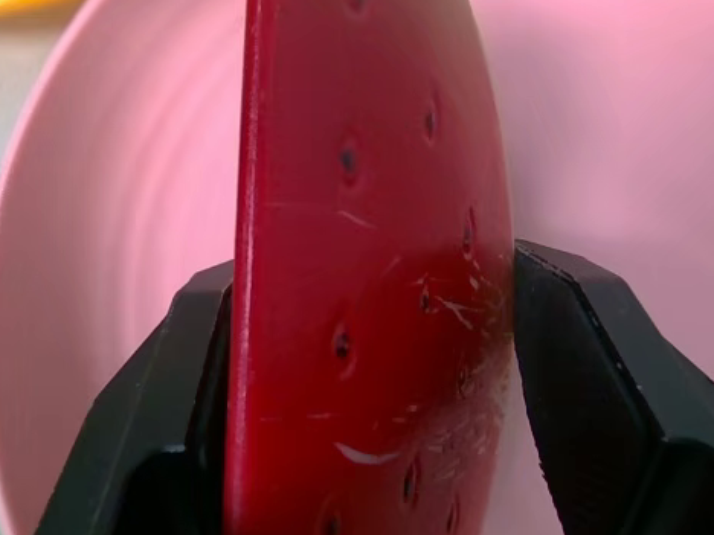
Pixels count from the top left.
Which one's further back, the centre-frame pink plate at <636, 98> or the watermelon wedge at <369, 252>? The centre-frame pink plate.
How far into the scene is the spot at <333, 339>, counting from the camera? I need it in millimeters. I'd say 62 mm.
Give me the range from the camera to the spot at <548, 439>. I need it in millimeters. Estimated at 84 mm.
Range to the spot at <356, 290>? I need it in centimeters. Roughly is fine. I'd estimate 6 cm.
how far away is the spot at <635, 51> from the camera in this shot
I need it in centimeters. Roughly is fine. Roughly 13 cm from the viewpoint.
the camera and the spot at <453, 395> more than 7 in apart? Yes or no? no
